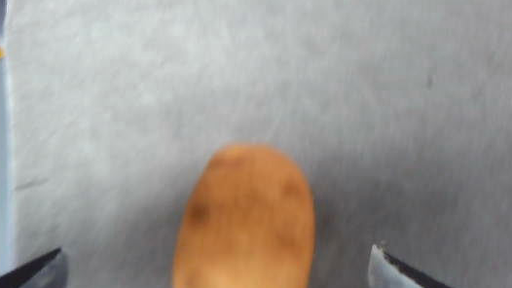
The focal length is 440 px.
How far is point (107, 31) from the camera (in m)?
0.316
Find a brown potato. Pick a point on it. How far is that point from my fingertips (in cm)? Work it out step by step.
Where the fingertips would meet: pixel (226, 259), depth ≈ 13.4 cm
Brown potato: pixel (245, 238), depth ≈ 16.6 cm
Ahead = object depth - fingertip depth = 16.6 - 13.4 = 3.2 cm
Right of the fingertips ≈ 0.7 cm
Down from the fingertips ≈ -0.2 cm
Total distance = √(ahead² + right² + down²) = √(3.2² + 0.7² + (-0.2)²) = 3.3 cm
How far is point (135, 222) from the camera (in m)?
0.242
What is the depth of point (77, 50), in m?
0.311
